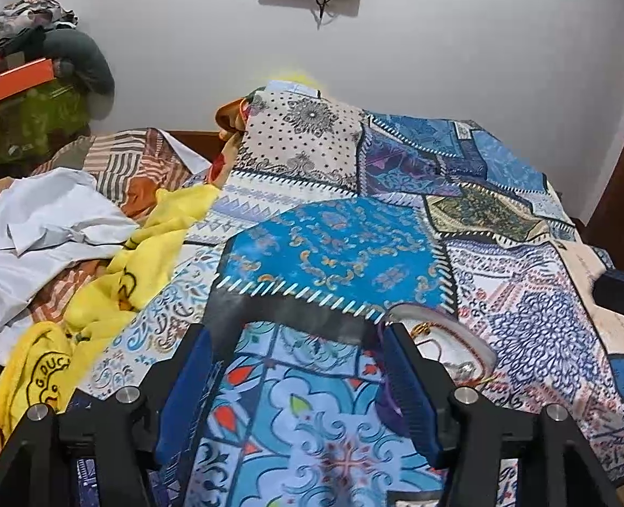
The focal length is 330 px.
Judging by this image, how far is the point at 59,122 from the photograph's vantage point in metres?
1.009

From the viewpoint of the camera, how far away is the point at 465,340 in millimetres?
235

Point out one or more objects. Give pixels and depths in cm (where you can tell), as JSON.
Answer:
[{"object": "stacked shelf", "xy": [28, 77]}, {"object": "patchwork bedspread", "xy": [330, 249], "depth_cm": 31.6}, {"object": "purple heart-shaped jewelry box", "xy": [451, 349], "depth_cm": 23.1}]

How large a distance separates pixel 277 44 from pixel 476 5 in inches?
36.77

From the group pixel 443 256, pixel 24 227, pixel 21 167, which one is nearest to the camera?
pixel 443 256

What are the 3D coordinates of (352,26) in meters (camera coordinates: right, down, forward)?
(0.182, -0.951, 1.147)

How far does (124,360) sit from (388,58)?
57.59 inches

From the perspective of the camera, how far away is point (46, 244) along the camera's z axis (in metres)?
0.438

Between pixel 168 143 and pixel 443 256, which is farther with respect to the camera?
pixel 168 143

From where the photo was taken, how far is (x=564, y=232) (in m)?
0.563

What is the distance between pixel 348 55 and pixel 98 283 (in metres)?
1.305

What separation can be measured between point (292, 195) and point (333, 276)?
0.272 meters

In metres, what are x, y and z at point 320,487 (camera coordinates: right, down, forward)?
(0.007, 0.142, 0.165)

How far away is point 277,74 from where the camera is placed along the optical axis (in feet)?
4.215

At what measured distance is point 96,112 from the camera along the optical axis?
4.249 feet

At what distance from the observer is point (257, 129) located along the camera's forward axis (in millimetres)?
574

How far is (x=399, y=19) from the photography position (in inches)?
43.98

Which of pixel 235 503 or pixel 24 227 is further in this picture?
pixel 24 227
